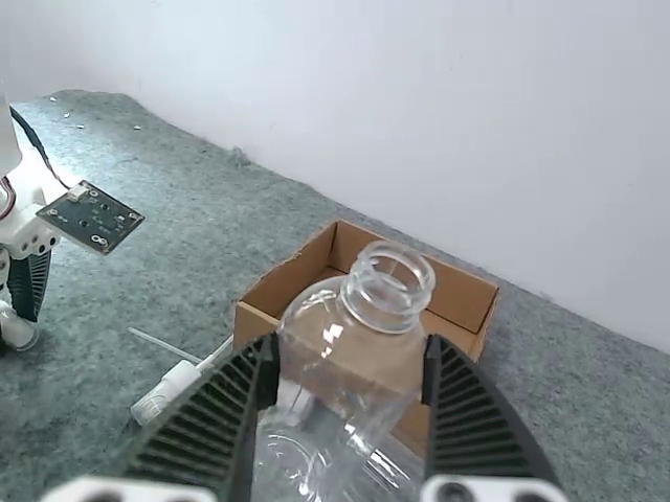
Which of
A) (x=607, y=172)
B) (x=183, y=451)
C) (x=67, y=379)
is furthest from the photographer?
(x=607, y=172)

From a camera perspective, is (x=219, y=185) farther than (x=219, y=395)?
Yes

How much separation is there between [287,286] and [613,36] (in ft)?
1.046

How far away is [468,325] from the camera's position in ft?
1.301

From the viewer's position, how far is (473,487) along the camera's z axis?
7.3cm

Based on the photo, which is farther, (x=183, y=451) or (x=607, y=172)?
(x=607, y=172)

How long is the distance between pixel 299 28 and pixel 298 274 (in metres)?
0.276

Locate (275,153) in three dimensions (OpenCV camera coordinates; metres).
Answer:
(-0.085, -0.121, 0.579)

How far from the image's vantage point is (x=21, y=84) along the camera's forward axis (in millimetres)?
787

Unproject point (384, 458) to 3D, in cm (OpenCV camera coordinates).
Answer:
(2.4, 12.4, 28.3)

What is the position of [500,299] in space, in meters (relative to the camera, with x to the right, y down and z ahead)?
(0.148, 0.045, 0.449)

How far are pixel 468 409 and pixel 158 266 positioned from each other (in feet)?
1.113

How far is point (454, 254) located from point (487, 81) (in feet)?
0.594

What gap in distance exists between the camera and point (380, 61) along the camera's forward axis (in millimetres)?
466

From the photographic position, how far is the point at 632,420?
1.181ft

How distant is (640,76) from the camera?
0.368 meters

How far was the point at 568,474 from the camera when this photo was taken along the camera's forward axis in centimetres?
30.9

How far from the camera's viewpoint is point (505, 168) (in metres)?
0.451

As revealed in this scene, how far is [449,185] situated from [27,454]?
15.93 inches

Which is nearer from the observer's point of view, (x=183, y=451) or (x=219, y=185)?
(x=183, y=451)

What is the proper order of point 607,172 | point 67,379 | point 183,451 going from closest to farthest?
point 183,451, point 67,379, point 607,172

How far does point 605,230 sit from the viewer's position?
43.0 centimetres
